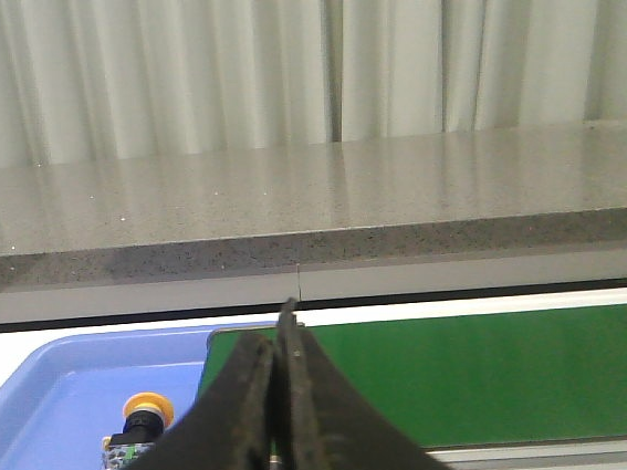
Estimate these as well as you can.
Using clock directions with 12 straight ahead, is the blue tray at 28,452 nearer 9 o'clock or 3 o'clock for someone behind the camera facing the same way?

9 o'clock

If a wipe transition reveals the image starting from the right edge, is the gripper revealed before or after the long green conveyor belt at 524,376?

after

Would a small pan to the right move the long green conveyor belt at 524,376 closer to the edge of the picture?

no

